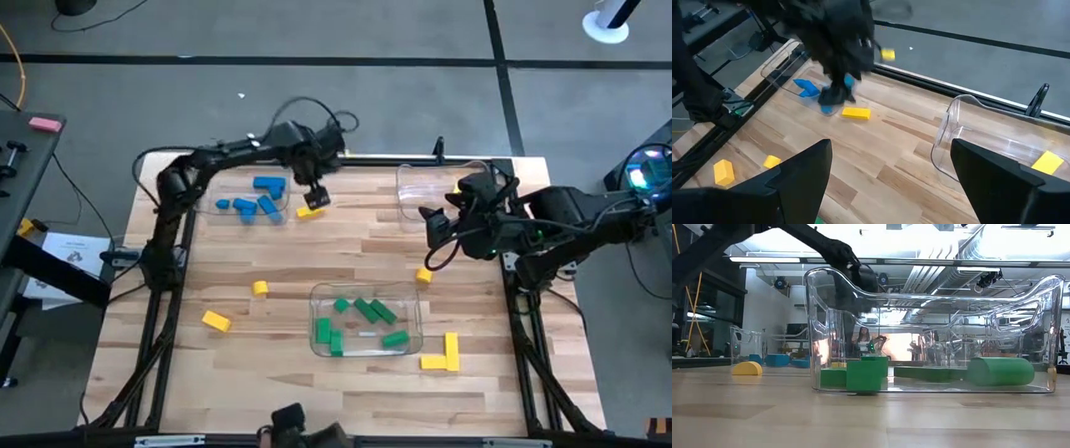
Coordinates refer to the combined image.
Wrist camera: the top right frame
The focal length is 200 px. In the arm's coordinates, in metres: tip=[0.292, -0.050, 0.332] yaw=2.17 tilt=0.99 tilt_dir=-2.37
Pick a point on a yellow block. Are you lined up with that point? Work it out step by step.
Yellow block: at (1047, 161)
Where the gripper would land if lowered straight down: (926, 222)
Gap right in the image ~ 0.236 m
Gap up in the image ~ 0.094 m
Image right, in the arm's axes = (cos(yaw), sin(yaw)) = (cos(2.17), sin(2.17)) = (-0.564, 0.826)
Image up, in the arm's axes = (-sin(yaw), cos(yaw)) = (-0.826, -0.564)
Move = gap right * image right + gap up * image up = 0.236 * (-0.564, 0.826) + 0.094 * (-0.826, -0.564) = (-0.211, 0.142) m
Target = tip + move = (0.292, -0.050) + (-0.211, 0.142) = (0.081, 0.092) m
Distance to move = sqrt((-0.211)**2 + 0.142**2) = 0.254 m
Lined up (within 0.02 m)? 0.254 >= 0.02, so no
